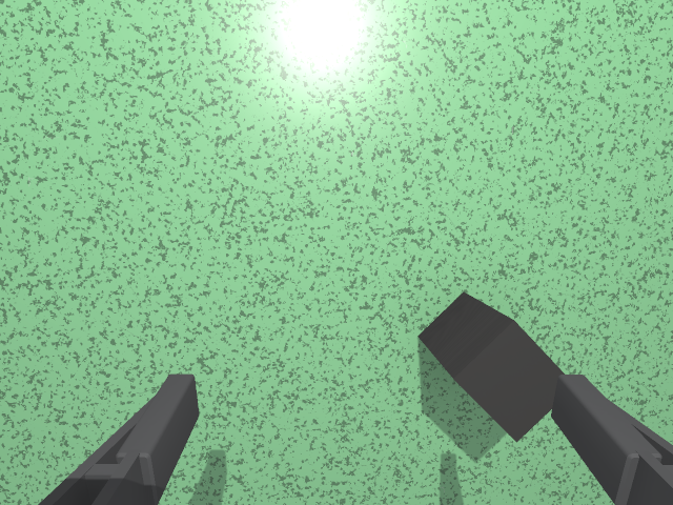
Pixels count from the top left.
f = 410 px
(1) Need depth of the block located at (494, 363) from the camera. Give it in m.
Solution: 0.163 m
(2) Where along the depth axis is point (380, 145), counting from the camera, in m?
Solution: 0.201 m
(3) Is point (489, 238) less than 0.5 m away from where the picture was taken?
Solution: Yes
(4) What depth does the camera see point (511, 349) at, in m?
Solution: 0.163 m
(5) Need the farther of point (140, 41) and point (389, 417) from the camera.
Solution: Point (389, 417)
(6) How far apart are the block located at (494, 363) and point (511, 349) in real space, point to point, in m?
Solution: 0.008 m
